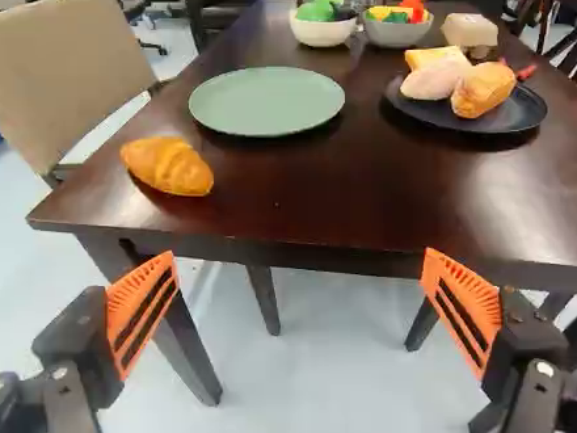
Determine whether the spot at pixel column 112, row 315 is positioned farther from the camera than the spot at pixel column 512, row 253.
A: Yes
B: No
B: No
Next: depth of the spot at pixel column 26, row 175 minus depth of the spot at pixel column 328, row 176.
A: 1.22 metres
B: 3.25 metres
C: 5.31 metres
D: 1.99 metres
A: 1.22 metres
What's the distance from my viewpoint to the spot at pixel column 179, row 32?
A: 1.48 metres
B: 3.55 metres
C: 2.29 metres
B: 3.55 metres
